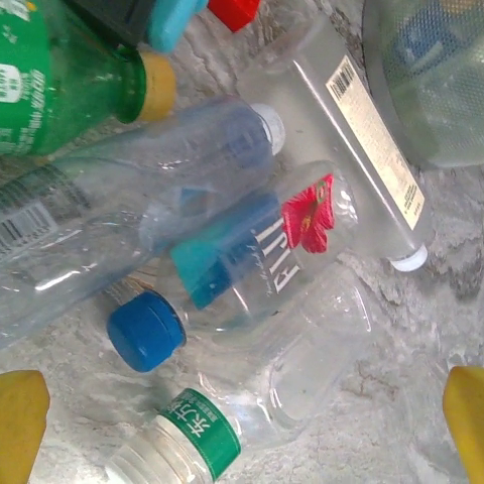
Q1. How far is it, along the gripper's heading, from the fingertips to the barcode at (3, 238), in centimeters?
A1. Approximately 4cm

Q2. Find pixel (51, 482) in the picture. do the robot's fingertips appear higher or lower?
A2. Higher

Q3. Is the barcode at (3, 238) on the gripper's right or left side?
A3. Left

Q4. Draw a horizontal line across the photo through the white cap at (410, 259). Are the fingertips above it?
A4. No

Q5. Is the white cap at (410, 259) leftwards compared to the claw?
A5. No

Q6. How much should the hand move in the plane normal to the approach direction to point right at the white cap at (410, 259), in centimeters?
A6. Right by 13cm, then down by 8cm

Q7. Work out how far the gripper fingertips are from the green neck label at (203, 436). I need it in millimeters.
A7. Approximately 93mm

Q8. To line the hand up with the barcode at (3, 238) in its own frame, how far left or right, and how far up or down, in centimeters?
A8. Left by 7cm, then up by 2cm

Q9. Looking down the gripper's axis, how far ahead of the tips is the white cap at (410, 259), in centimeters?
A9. Approximately 21cm

